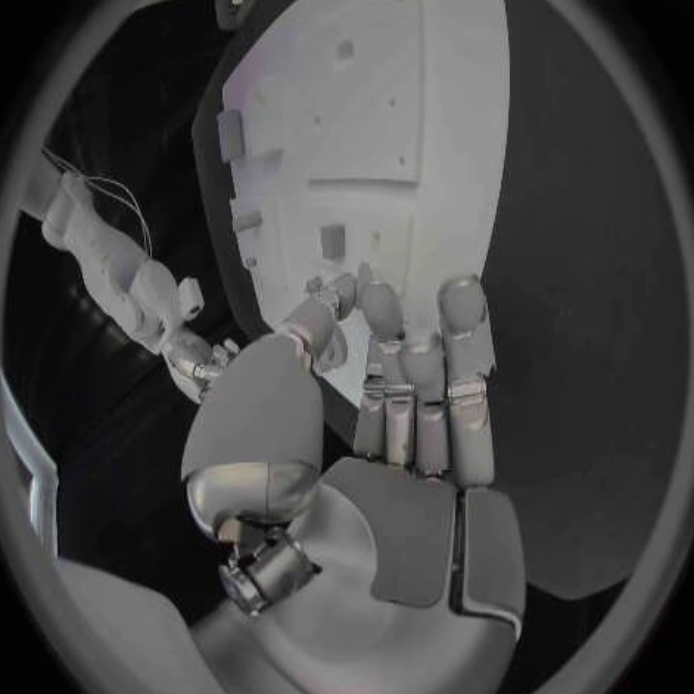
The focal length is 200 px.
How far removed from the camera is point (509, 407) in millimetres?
125

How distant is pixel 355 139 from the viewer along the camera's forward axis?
11.2 cm

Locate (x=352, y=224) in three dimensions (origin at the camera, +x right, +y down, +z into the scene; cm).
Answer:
(0.5, -7.8, 14.6)

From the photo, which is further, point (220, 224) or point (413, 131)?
point (220, 224)

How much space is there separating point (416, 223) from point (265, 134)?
0.627 feet

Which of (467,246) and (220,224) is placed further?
(220,224)

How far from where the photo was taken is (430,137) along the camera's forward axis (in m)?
0.09

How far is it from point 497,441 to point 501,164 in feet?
0.58

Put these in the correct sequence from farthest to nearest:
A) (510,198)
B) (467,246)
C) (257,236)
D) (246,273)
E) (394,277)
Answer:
1. (246,273)
2. (257,236)
3. (394,277)
4. (467,246)
5. (510,198)

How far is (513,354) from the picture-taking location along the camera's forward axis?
0.11 meters

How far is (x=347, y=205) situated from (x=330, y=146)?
0.142ft

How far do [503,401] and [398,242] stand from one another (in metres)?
0.13

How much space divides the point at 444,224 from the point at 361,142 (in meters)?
0.07

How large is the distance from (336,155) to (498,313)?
0.15 m

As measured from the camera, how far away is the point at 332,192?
0.508 ft

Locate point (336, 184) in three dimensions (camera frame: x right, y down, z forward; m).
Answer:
(-0.009, -0.112, 0.148)

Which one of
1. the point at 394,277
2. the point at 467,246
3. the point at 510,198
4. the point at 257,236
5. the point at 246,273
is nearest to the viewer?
the point at 510,198

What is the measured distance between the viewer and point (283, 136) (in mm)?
153

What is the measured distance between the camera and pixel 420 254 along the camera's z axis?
0.13 m

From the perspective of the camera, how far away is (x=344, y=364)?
25.8 centimetres

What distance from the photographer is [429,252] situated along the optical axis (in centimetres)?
12.4

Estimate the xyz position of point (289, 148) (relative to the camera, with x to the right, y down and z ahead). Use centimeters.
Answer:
(-5.9, -16.1, 15.7)

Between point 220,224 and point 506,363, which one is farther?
point 220,224
